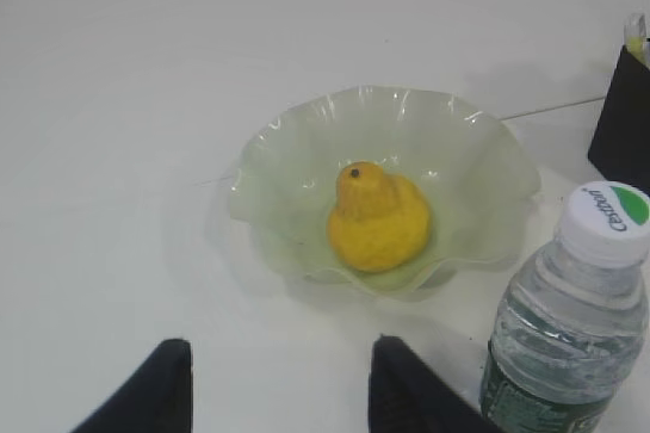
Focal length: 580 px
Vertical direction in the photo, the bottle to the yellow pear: up.
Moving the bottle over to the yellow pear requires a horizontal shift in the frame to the left.
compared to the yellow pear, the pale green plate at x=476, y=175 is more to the right in this shot.
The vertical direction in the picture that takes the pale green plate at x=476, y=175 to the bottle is down.
